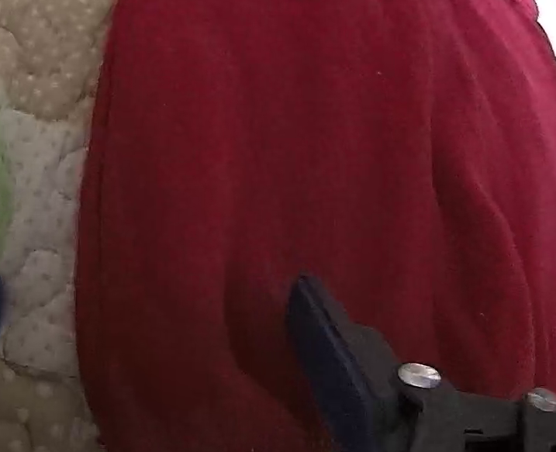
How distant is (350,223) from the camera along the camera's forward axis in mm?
148

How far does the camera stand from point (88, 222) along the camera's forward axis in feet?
0.360

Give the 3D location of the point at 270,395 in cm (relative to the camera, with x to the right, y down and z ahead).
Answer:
(0.0, 4.3, 11.9)

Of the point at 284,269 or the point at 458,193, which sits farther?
the point at 458,193

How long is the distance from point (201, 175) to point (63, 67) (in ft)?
0.168

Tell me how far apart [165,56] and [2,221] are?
66 millimetres

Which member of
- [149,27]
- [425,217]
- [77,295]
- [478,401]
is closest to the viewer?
[478,401]

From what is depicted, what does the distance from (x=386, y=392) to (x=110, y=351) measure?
63mm

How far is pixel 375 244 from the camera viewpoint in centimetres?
15.1

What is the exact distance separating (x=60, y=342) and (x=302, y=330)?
5.7 centimetres

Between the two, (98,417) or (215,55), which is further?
(215,55)

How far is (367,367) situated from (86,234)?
0.072 meters

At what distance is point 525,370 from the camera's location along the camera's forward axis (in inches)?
6.36

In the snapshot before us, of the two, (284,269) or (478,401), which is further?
(284,269)

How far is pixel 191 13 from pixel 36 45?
5.0cm

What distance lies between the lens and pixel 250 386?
11.7 centimetres

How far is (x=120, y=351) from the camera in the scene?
0.105 m

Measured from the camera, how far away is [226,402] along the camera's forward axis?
11.3cm

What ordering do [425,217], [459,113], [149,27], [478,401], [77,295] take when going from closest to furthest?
[478,401] → [77,295] → [149,27] → [425,217] → [459,113]

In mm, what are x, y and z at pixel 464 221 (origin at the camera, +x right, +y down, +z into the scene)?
(72, 0, 175)

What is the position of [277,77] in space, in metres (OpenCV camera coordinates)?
(0.001, -0.047, 0.149)

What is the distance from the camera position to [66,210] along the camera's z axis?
112 millimetres

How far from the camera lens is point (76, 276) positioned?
10.7 cm
